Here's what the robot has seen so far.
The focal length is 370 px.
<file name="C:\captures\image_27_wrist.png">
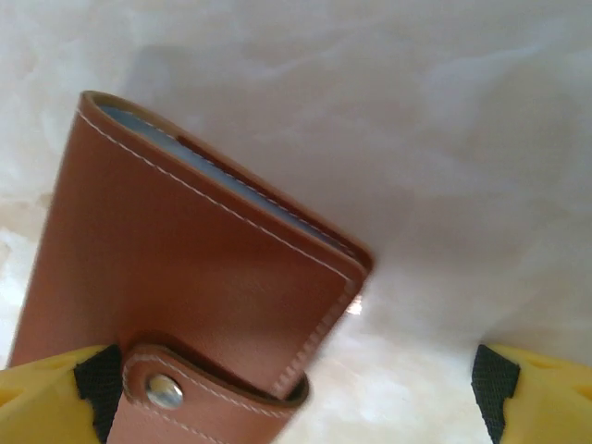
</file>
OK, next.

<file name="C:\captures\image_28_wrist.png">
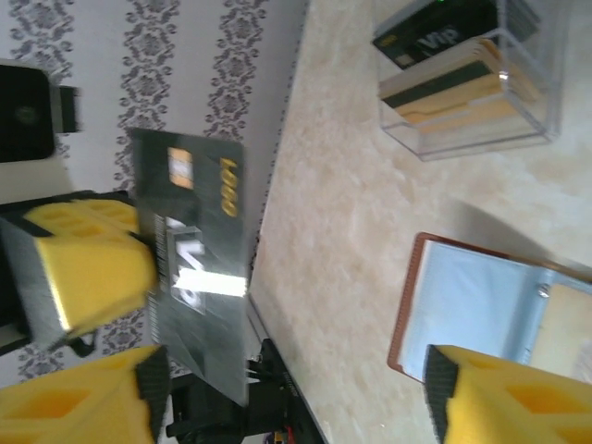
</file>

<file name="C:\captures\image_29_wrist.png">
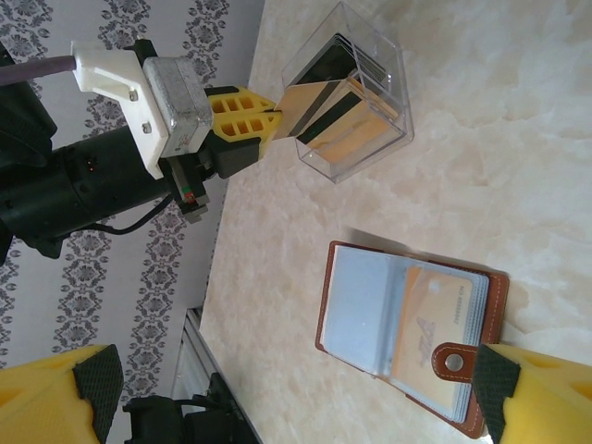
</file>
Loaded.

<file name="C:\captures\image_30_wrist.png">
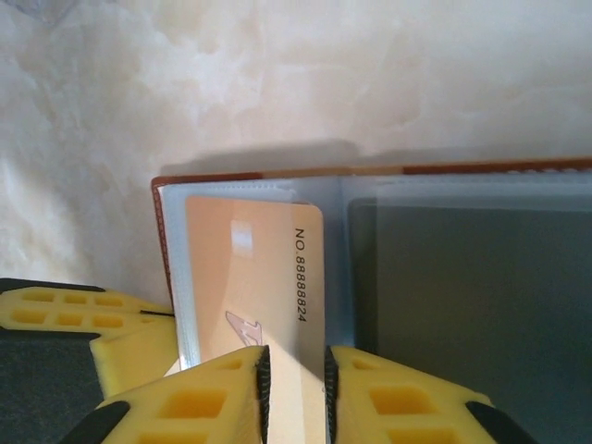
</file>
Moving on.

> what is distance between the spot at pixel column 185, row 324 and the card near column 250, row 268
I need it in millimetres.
Straight line: 46 mm.
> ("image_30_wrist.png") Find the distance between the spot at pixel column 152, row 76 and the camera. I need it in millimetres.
The camera is 138 mm from the spot at pixel column 152, row 76.
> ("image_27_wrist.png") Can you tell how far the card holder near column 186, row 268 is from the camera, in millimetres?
The depth is 78 mm.
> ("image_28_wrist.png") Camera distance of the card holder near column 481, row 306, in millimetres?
Its depth is about 226 mm.
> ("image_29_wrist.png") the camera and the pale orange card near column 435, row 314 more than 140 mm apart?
Yes.
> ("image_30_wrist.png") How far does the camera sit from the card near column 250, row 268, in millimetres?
Somewhere near 109 mm.
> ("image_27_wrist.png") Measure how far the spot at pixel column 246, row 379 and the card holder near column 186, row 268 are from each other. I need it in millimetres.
I'd say 31 mm.
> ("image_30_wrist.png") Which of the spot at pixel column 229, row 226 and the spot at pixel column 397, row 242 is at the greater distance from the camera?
The more distant is the spot at pixel column 229, row 226.
